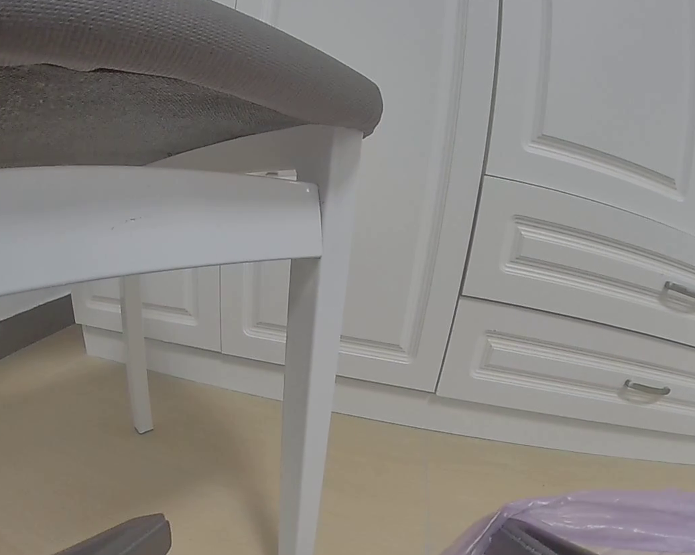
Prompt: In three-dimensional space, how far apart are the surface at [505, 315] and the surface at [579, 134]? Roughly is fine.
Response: approximately 30 centimetres

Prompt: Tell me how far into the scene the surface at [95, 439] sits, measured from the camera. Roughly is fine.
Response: approximately 44 centimetres

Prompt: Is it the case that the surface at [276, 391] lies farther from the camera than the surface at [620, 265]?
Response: yes

